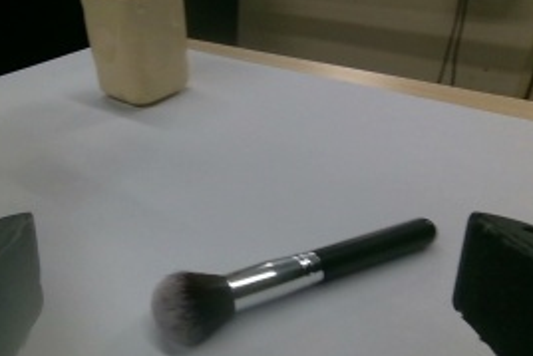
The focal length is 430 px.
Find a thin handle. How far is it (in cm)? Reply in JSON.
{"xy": [386, 243], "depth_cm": 23.6}
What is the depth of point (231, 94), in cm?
46.2
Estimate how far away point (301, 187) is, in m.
0.309
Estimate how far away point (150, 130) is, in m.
0.404
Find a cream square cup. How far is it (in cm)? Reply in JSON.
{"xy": [134, 8], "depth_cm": 39.4}
